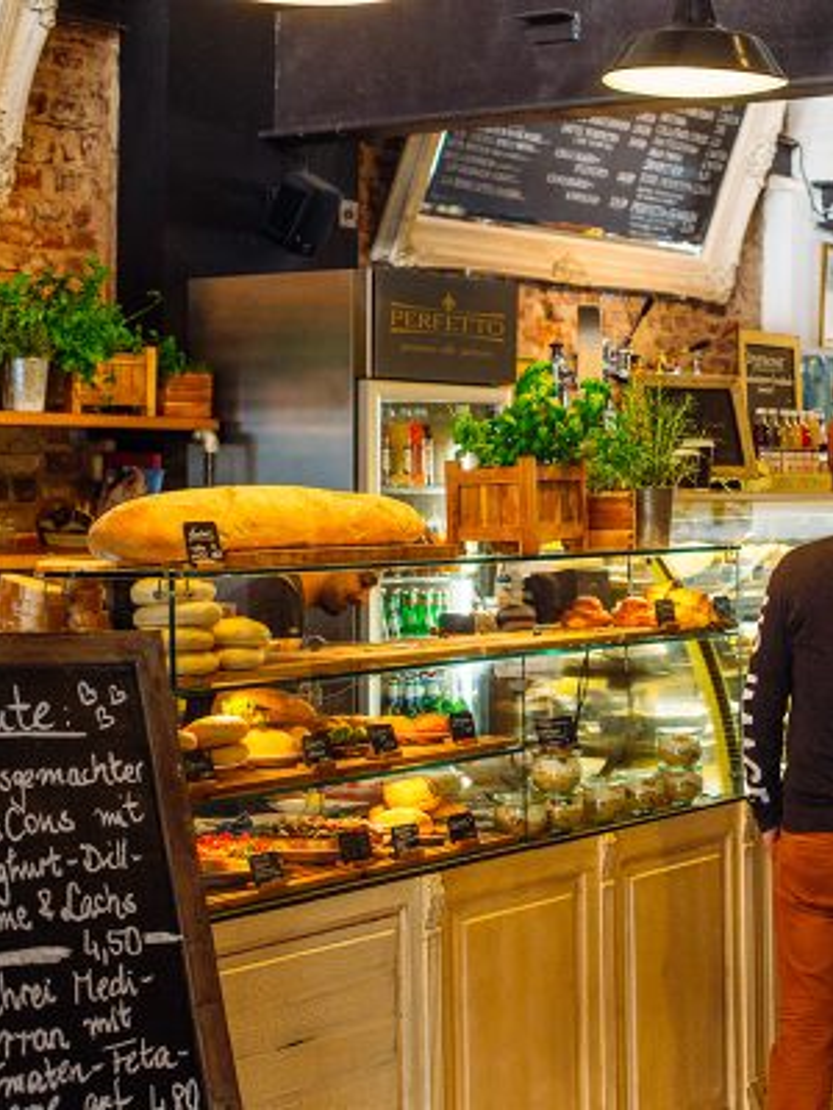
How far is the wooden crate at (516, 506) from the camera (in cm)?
479.7
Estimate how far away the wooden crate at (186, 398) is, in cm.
663.7
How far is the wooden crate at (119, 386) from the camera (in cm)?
636.5
